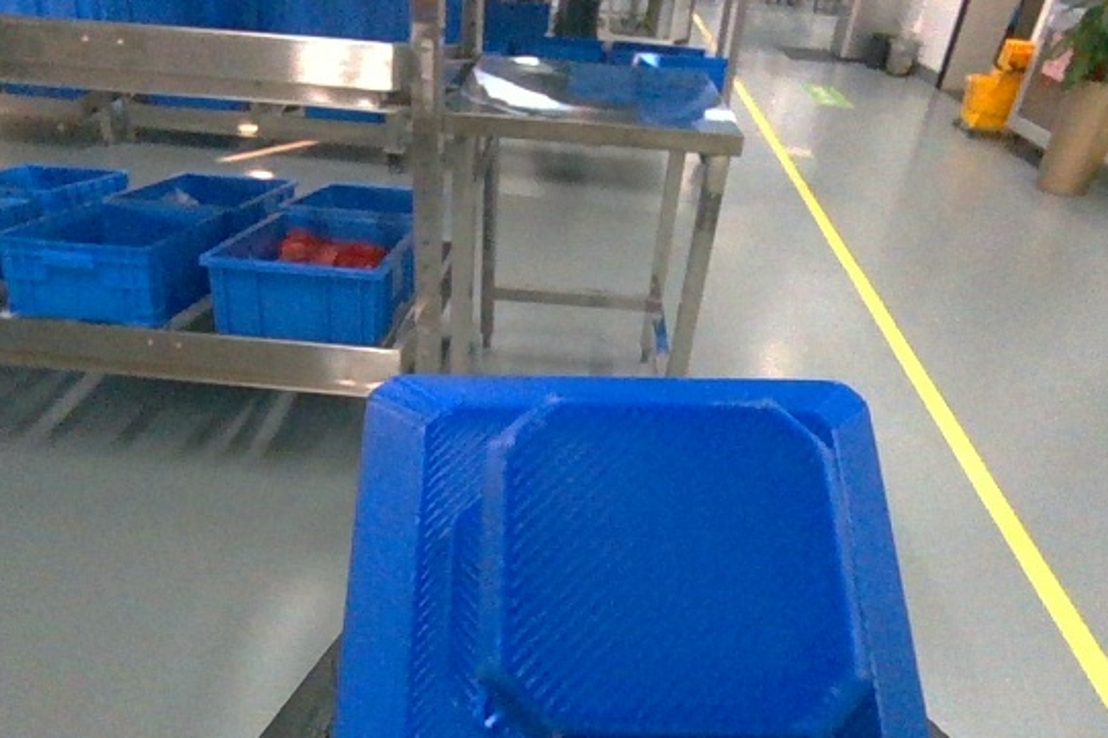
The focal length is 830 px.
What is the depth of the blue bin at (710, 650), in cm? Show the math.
Actual span ≈ 4.5 cm
Edges: (344, 650), (912, 650)
Span in the image = 912 - 344 = 568 px
Depth = focal length * actual span / span in the image = 830 * 4.5 / 568 = 6.6 cm
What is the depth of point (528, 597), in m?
0.062
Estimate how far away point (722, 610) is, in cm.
6.3
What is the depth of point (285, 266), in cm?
156.3
